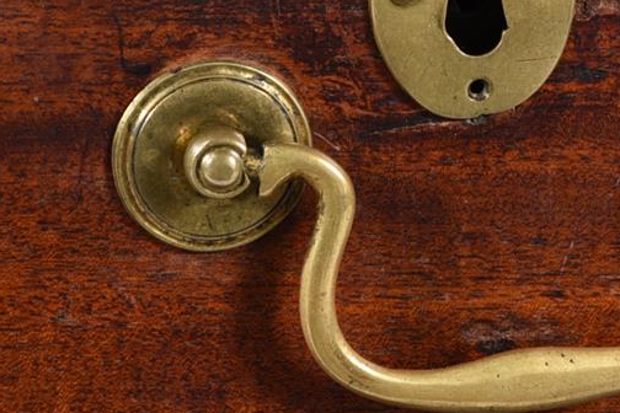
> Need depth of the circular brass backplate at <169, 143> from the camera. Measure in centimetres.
36.3cm.
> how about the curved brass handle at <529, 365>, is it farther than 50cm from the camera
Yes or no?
No.
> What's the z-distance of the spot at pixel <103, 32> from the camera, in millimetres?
359mm.
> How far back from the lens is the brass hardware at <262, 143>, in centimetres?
36.5cm.
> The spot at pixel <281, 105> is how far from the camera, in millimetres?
364mm.
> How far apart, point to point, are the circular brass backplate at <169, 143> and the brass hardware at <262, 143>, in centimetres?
1.3cm.
